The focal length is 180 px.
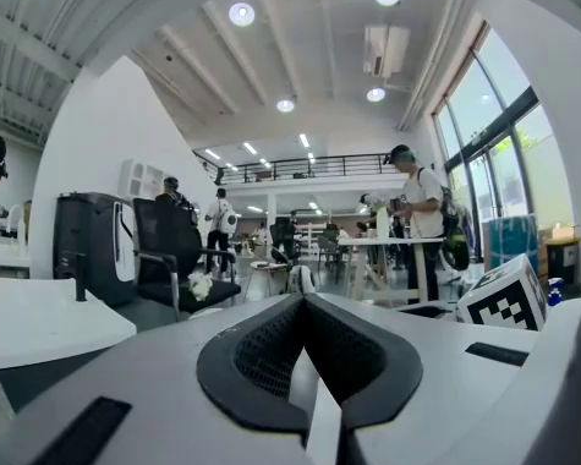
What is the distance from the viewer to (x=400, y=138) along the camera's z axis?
5020mm

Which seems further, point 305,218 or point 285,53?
point 305,218

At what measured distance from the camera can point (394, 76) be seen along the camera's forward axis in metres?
3.639

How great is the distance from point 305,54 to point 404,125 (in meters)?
3.881

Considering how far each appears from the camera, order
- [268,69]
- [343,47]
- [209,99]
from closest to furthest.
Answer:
[343,47]
[268,69]
[209,99]

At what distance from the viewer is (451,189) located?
3.844 metres

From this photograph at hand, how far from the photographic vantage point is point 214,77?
445.6cm

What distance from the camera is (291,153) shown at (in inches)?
260.24

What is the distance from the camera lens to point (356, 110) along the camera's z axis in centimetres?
518.3

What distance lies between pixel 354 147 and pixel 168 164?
17.277 ft

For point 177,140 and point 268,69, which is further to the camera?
point 268,69

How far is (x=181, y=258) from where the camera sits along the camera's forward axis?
1.157 m

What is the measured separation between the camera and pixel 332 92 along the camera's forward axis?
4960mm

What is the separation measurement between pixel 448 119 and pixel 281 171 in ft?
18.206

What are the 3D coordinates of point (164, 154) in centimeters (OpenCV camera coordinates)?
(-245.3, -141.5, 297.8)

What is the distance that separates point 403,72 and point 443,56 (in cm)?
146.7

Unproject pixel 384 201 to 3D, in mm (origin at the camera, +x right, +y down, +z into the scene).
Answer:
(581, -181, 1048)

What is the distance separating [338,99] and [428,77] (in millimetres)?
3144

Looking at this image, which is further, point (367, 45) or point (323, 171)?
point (323, 171)

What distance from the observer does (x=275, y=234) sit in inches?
133.66

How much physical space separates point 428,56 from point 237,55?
4.896m

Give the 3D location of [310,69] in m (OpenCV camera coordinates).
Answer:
(0.550, -4.828, 4.199)

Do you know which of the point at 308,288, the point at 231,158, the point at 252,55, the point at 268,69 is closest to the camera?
the point at 308,288
